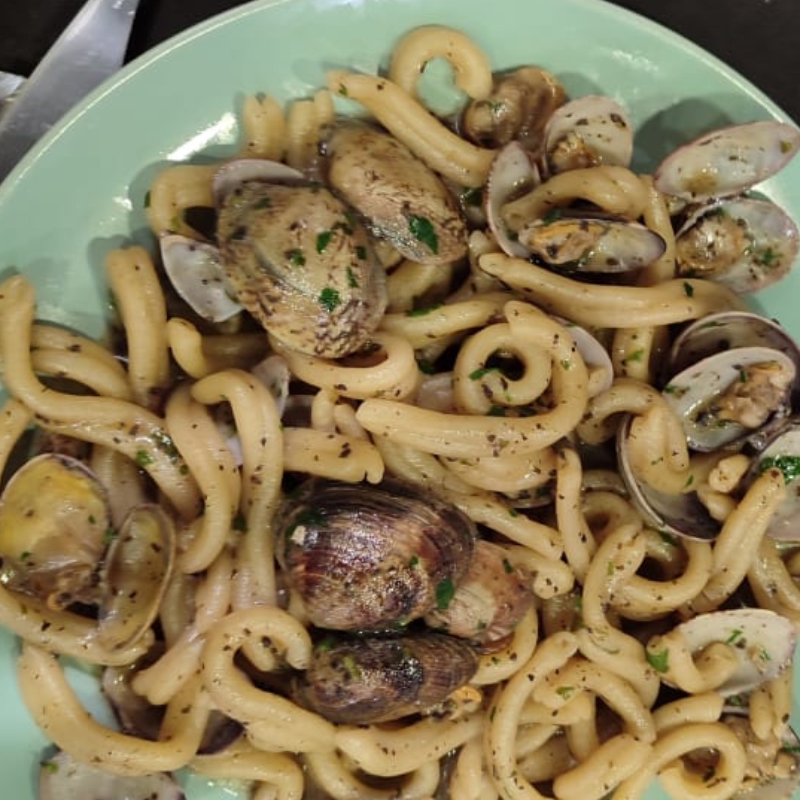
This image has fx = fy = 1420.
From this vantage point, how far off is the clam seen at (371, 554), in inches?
13.3 inches

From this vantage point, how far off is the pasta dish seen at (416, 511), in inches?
13.7 inches

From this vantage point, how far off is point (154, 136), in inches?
13.3 inches

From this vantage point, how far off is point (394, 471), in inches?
14.4 inches

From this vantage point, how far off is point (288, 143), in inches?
13.8 inches

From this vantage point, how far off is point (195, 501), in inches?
13.9 inches

